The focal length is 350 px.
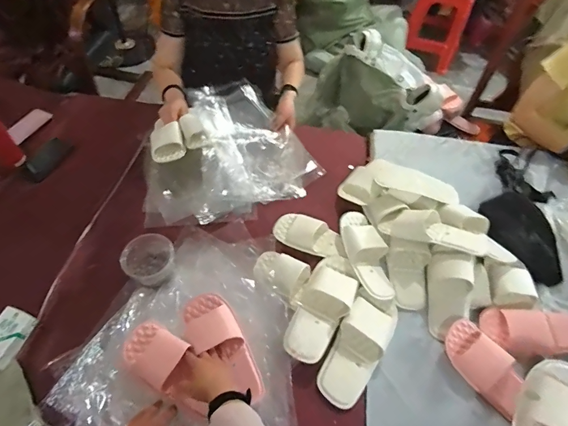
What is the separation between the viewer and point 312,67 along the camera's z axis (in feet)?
6.881

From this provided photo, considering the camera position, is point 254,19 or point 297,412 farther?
point 254,19

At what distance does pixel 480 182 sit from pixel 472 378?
1.810 ft

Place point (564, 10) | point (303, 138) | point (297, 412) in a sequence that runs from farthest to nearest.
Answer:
point (564, 10) → point (303, 138) → point (297, 412)

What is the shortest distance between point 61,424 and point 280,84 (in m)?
1.061

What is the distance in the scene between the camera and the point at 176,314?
0.721 m

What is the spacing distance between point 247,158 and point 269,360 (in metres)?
0.531

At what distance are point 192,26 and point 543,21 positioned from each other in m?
1.181

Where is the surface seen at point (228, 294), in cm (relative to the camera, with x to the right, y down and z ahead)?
(-12.2, 17.7, 74.7)

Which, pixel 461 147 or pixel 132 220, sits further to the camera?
pixel 461 147

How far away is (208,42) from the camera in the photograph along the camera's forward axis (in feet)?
3.467

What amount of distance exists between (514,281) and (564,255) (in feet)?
0.785

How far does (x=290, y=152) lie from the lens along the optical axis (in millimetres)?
1015

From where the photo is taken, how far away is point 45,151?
0.989 metres

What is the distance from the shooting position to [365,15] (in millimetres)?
2130

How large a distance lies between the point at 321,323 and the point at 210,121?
59.9 centimetres

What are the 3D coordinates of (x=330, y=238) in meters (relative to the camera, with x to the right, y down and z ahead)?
(0.118, 0.066, 0.907)

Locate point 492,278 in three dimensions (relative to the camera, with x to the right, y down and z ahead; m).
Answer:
(0.459, 0.146, 0.800)

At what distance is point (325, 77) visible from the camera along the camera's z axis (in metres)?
1.482

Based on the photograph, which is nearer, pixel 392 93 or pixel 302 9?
pixel 392 93

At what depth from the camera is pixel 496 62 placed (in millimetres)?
1387

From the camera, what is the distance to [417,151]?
1.077m

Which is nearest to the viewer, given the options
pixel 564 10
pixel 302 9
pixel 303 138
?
pixel 303 138
